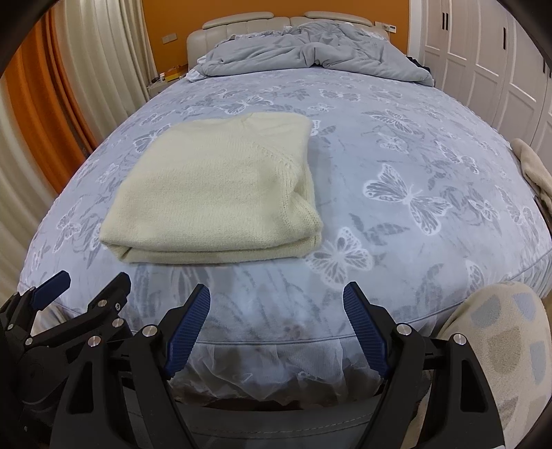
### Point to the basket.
No basket visible.

